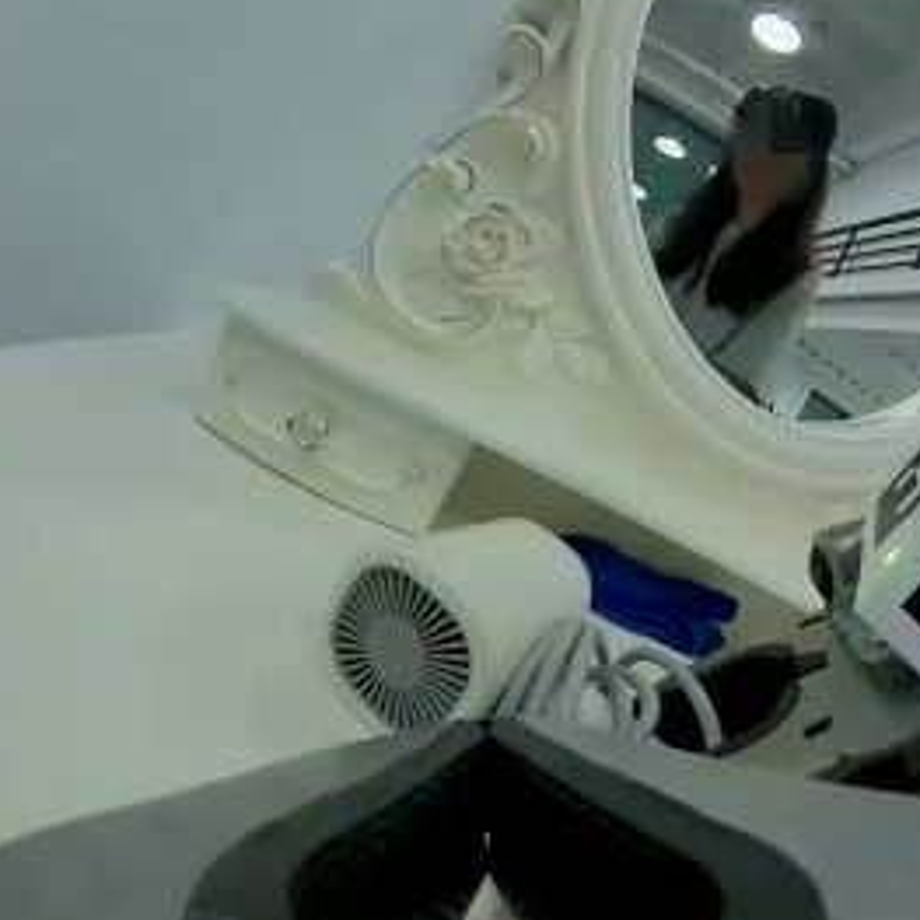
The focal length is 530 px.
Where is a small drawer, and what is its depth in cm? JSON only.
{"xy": [316, 428], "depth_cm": 30.3}
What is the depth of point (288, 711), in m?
0.182
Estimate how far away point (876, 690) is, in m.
0.112
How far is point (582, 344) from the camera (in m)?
0.403
